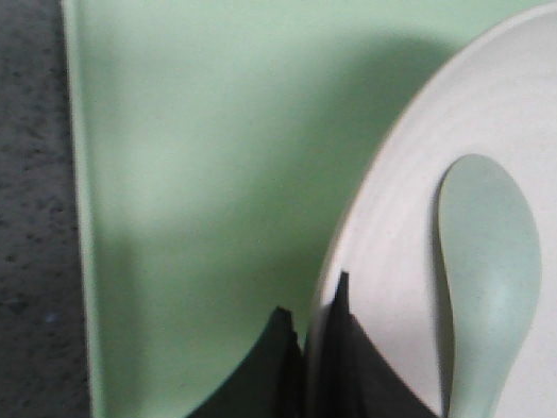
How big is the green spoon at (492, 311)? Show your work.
Actual size ~ 8.3 cm
Edge pixels: (485, 157), (497, 400)
Size in the image = sqrt((497 - 485)**2 + (400 - 157)**2) = 243 px
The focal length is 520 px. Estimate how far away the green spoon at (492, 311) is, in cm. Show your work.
Depth = focal length * actual size / size in the image = 520 * 8.3 / 243 = 17.8 cm
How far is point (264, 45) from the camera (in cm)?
20.6
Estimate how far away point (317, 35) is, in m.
0.22
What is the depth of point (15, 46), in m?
0.16
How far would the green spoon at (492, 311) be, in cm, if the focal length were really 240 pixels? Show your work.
Depth = focal length * actual size / size in the image = 240 * 8.3 / 243 = 8.2 cm
